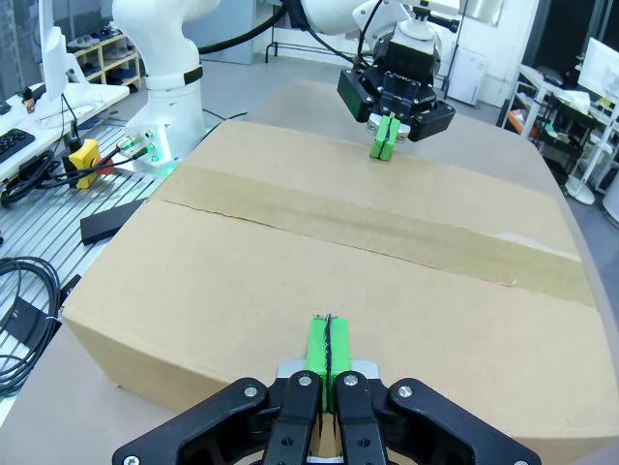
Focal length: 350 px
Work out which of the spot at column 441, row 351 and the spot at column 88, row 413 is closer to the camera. The spot at column 441, row 351
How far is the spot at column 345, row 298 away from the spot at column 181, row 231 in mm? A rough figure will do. 107mm
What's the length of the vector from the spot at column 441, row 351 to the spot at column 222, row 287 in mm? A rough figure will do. 119mm
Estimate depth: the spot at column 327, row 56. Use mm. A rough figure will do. 3594mm
